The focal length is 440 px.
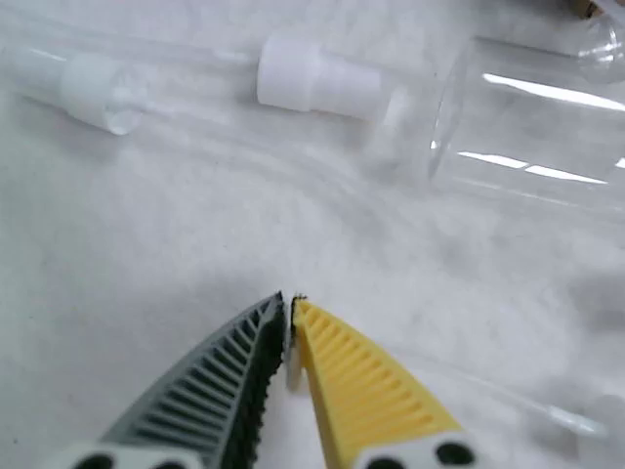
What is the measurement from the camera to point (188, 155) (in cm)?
15.9

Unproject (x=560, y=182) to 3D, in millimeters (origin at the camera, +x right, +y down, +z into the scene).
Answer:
(87, -16, 151)

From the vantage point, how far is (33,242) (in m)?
0.157

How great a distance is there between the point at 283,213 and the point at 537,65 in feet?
0.331

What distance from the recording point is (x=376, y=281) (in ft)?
0.499

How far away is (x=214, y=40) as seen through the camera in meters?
0.165

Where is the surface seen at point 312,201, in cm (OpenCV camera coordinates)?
(0.3, -1.0, 15.6)

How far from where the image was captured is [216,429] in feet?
0.272

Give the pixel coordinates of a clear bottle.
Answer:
[527,126]

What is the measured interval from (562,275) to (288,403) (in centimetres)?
10.1

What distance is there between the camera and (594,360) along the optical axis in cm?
14.6

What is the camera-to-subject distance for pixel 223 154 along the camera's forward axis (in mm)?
159

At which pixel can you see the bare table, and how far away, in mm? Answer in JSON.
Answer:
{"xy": [147, 244], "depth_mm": 156}

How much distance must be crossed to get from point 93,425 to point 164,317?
42mm

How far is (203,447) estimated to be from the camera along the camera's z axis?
78 millimetres

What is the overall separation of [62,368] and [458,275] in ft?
0.454
